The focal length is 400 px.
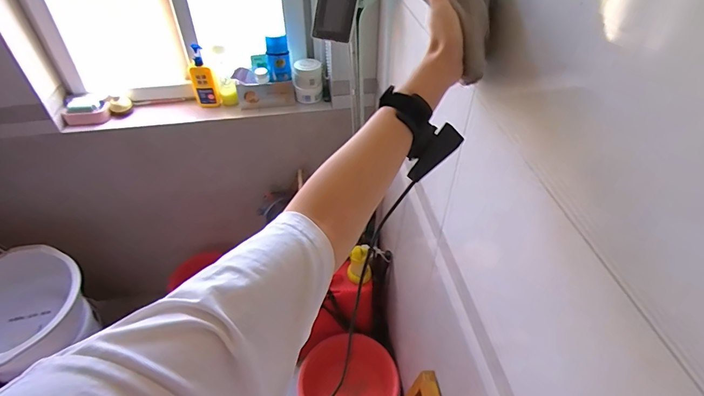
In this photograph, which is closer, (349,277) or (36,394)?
(36,394)

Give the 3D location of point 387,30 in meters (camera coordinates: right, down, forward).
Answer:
(0.096, -0.453, 1.075)

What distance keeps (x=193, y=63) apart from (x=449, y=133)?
106.7 cm

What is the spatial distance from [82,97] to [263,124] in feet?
1.827

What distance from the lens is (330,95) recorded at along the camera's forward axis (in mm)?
1345

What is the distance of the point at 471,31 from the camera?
1.503 ft

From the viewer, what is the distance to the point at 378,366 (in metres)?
1.490

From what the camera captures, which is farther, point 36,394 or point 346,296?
point 346,296

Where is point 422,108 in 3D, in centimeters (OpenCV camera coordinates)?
(7.6, -9.5, 42.5)

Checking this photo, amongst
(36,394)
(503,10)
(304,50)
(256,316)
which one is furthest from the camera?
(304,50)

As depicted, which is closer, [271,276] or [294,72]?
[271,276]

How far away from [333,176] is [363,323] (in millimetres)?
1230

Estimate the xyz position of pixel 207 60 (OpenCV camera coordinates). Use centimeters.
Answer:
(-46.2, -44.0, 126.9)

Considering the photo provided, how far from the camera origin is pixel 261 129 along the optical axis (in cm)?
142.7

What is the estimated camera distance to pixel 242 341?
0.263 m

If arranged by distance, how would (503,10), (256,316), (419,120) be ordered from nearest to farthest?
1. (256,316)
2. (419,120)
3. (503,10)

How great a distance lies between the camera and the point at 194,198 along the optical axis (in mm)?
1795

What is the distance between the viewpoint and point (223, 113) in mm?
1335

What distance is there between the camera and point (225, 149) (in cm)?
155.6

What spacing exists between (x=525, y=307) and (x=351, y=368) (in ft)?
3.478

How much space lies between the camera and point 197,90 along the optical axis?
4.240 feet

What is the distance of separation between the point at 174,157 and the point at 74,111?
347 millimetres

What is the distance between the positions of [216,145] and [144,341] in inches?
54.19
